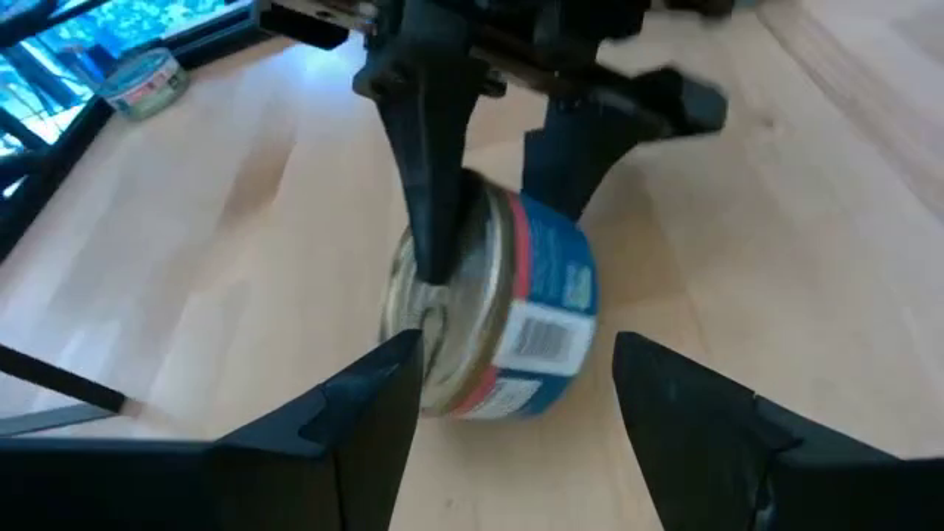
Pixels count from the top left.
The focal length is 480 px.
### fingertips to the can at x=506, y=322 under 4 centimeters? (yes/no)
yes

